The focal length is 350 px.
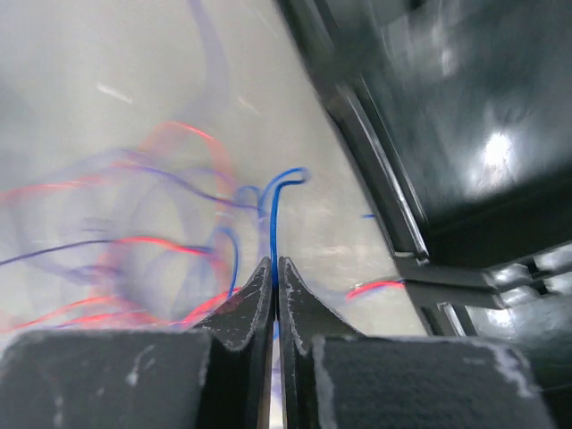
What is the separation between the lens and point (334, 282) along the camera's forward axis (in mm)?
251

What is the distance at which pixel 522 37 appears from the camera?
0.618ft

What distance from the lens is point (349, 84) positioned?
17.5cm

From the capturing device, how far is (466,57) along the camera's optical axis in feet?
0.647

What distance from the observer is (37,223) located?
0.323 metres

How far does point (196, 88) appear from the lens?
0.826 ft

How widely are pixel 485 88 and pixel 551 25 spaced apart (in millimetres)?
41

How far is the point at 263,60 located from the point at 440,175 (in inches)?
5.41

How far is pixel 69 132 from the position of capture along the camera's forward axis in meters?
0.291

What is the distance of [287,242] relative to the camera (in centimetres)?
25.5

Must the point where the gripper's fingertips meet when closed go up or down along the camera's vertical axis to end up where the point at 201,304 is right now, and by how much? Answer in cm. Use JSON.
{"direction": "down", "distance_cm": 5.1}

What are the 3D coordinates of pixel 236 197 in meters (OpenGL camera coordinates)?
(-0.037, 0.015, -0.259)

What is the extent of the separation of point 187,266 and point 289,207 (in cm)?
10.1

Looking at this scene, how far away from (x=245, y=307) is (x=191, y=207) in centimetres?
19.3

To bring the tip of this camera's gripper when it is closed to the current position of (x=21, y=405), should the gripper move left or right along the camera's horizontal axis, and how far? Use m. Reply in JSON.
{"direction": "left", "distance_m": 0.019}

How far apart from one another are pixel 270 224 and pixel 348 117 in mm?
101

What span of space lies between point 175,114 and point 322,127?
0.111 m

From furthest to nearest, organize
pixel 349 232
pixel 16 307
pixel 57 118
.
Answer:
pixel 16 307
pixel 57 118
pixel 349 232

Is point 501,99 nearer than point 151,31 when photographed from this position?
Yes

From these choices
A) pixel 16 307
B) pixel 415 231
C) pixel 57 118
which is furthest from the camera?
pixel 16 307

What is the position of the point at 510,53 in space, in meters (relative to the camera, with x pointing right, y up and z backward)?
(0.124, 0.091, -0.191)

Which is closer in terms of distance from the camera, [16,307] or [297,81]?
[297,81]

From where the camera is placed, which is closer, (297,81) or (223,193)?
(297,81)

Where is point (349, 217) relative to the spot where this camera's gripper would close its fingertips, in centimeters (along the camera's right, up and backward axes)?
(4.7, 2.0, -9.0)

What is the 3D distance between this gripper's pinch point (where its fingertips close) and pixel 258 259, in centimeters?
11.7

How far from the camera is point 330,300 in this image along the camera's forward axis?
25.5 cm

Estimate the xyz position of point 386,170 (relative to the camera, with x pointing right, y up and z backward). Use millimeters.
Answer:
(53, 25, -184)
